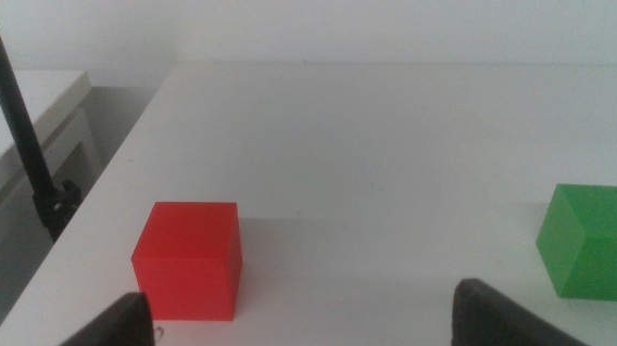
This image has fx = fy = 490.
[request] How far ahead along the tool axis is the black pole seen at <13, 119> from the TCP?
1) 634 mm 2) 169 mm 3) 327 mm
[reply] 3
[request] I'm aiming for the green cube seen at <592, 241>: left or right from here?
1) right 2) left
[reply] 1
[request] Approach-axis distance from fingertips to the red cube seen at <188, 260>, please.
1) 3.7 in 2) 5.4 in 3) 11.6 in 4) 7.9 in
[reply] 2
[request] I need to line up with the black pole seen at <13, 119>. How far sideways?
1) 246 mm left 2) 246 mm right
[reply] 1
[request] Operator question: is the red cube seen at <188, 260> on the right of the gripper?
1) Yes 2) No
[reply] 2
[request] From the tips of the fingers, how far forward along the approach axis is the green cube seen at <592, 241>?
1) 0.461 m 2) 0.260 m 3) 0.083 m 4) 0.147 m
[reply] 4
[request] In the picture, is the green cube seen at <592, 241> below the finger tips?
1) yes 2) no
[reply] 2
